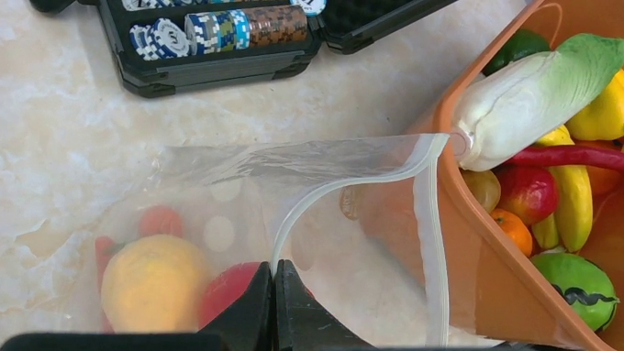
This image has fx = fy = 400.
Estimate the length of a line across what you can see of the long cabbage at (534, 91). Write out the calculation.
Physical size: about 6.9 cm
Opposite edges: (516, 62), (557, 125)
Size in pixels = sqrt((557 - 516)^2 + (125 - 62)^2) = 75 px
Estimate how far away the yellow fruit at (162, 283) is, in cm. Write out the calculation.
Physical size: about 7.0 cm
Opposite edges: (102, 283), (207, 283)
Size in pixels = 207 - 102 = 105 px
Depth = focal length * physical size / size in pixels = 400 * 7.0 / 105 = 26.7 cm
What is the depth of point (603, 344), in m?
0.29
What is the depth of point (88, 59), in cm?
39.0
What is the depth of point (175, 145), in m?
0.40
